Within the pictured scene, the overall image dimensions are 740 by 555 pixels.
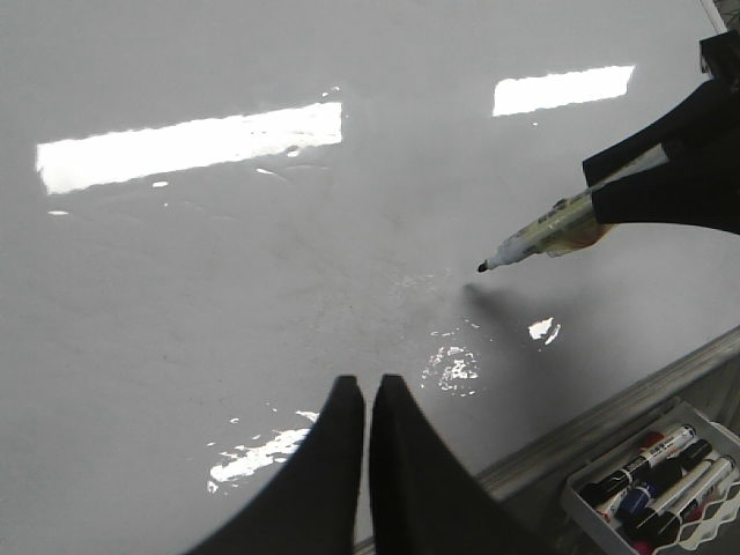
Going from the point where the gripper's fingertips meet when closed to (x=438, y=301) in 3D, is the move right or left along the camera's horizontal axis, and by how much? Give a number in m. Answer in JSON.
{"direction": "right", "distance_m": 0.042}

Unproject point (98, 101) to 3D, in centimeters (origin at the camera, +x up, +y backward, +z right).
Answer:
(7.6, -28.4, -13.4)

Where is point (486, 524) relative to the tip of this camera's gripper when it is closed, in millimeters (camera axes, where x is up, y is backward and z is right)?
(2, 50, 14)

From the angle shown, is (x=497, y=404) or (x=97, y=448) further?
(x=497, y=404)

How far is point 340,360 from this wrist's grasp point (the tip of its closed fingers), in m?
0.19

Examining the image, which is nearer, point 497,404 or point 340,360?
point 340,360

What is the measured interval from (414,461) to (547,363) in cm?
31.5

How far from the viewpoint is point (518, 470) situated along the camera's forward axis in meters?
0.34

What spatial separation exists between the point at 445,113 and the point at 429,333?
0.15 meters

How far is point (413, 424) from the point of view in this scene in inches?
3.58

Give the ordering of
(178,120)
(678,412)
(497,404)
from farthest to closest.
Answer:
(678,412)
(497,404)
(178,120)

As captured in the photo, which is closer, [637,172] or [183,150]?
[637,172]

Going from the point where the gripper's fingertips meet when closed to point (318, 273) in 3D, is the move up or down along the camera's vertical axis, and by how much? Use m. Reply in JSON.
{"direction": "up", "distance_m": 0.023}

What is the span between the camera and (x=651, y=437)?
1.857ft

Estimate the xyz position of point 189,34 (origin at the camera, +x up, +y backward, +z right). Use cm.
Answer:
(12.1, -31.5, -10.0)

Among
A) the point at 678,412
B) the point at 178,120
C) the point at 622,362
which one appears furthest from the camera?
the point at 678,412

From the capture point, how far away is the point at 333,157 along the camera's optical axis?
0.34 meters

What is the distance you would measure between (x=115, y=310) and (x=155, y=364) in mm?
31

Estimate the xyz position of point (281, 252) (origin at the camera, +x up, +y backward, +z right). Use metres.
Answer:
(0.001, -0.308, -0.048)

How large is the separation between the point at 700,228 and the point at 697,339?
0.330 ft

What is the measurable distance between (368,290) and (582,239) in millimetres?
119

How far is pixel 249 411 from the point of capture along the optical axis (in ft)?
0.91

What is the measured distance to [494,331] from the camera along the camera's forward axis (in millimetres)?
360

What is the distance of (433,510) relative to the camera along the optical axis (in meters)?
0.07

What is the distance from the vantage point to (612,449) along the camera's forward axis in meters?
0.54

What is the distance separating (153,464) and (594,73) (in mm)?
431

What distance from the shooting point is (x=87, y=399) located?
249 mm
